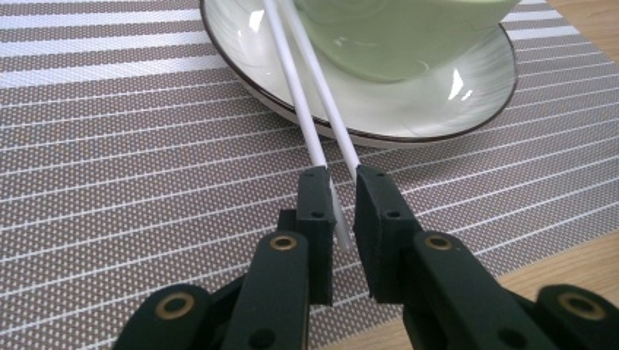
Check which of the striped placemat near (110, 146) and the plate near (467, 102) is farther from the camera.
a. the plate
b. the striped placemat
a
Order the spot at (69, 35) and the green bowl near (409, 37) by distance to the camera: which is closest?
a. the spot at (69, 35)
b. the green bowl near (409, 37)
b
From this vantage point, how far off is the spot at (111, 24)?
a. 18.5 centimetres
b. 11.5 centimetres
a
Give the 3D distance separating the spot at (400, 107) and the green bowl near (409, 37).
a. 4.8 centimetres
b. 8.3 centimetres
a
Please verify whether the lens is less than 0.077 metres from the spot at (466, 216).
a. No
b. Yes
a
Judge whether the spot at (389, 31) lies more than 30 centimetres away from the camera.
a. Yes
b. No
b
